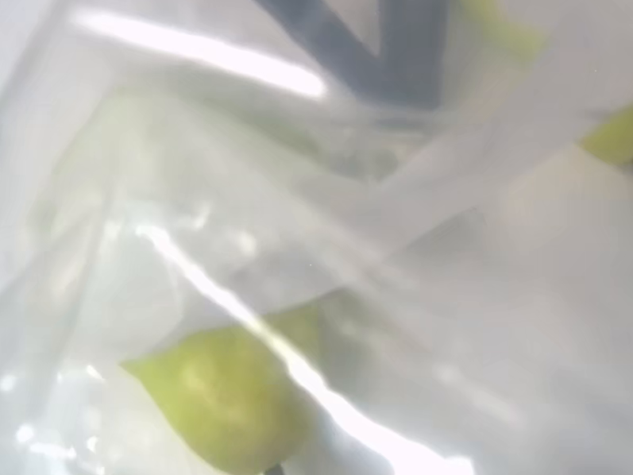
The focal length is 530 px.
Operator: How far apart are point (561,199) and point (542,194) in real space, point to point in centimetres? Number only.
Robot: 0.5
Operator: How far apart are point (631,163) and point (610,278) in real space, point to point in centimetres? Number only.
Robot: 3.0
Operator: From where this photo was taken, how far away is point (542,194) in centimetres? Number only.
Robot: 14.9
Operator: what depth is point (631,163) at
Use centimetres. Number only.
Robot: 14.3
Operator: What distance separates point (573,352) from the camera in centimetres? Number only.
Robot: 13.0
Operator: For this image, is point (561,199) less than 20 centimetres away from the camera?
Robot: yes
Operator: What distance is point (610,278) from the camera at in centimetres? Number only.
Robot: 13.4
